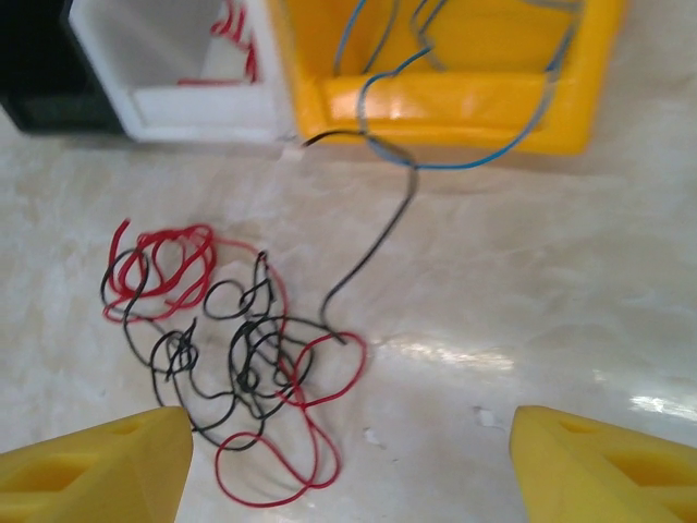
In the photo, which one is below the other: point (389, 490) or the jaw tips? Point (389, 490).
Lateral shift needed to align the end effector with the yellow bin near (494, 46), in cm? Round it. 7 cm right.
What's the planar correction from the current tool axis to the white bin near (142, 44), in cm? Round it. 12 cm left / 8 cm up.
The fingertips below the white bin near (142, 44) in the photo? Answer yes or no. Yes.
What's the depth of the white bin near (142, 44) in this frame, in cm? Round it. 24 cm.
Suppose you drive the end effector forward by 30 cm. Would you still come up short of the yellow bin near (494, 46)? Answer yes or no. No.
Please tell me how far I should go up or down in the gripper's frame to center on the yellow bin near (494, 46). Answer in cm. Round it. 8 cm up.
